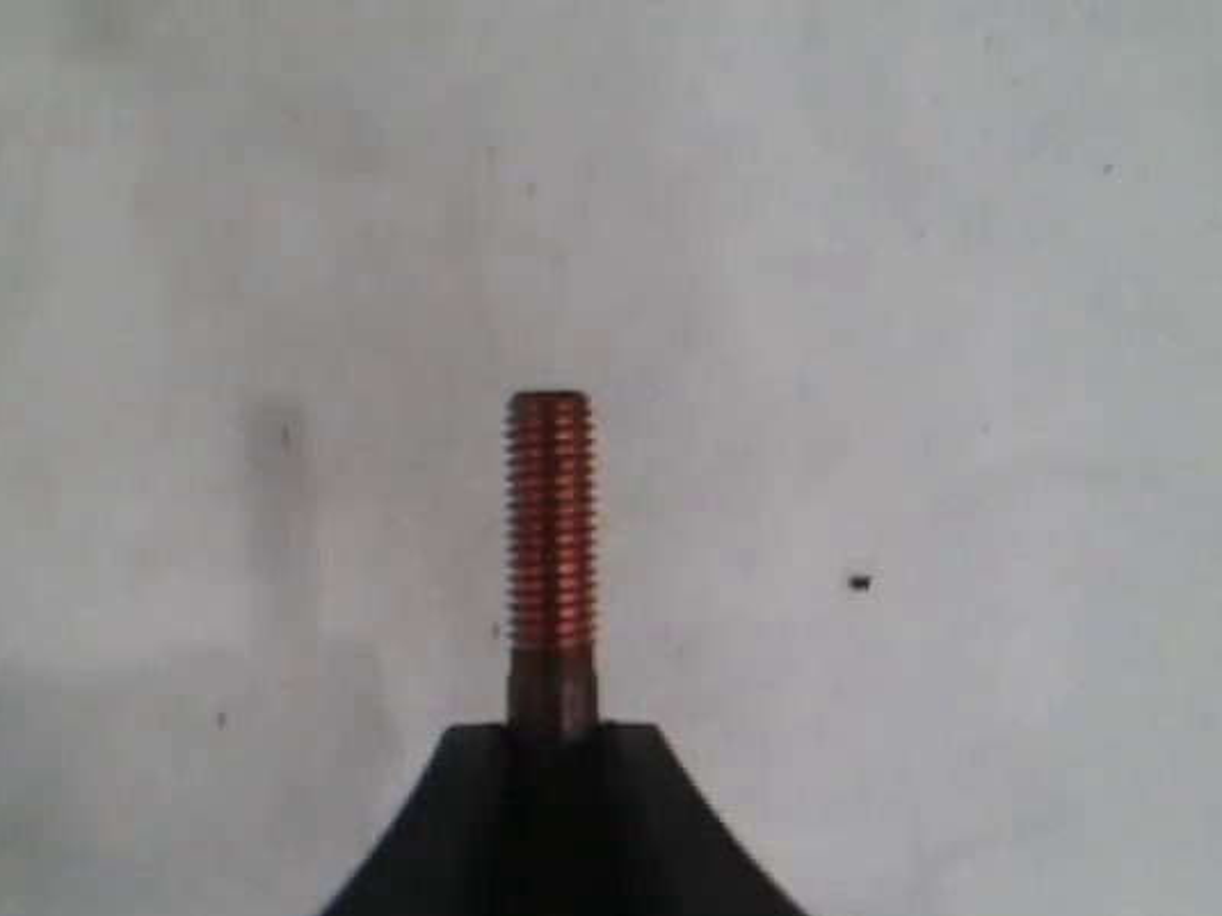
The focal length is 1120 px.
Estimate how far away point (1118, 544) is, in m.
0.21
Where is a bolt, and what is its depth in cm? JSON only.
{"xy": [553, 512], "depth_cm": 11.4}
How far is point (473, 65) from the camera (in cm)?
18.5
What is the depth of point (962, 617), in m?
0.20
